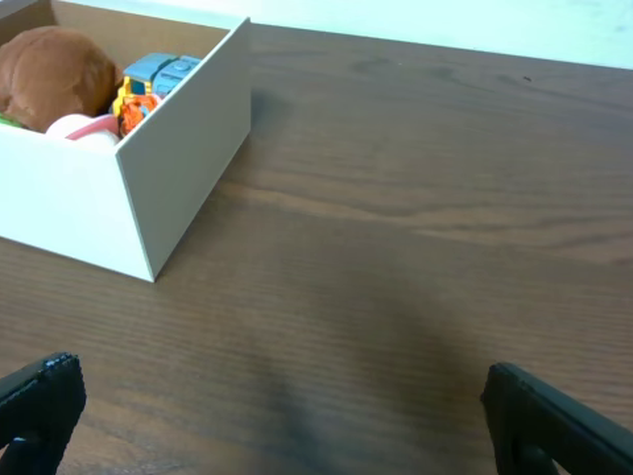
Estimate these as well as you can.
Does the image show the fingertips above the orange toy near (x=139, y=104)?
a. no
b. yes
a. no
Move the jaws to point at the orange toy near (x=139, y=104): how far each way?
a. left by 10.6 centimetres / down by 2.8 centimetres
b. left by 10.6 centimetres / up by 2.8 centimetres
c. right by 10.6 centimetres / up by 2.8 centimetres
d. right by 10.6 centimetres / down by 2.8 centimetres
b. left by 10.6 centimetres / up by 2.8 centimetres
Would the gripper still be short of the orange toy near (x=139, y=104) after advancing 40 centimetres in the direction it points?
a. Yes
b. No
b. No
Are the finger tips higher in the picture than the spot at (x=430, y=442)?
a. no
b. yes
b. yes
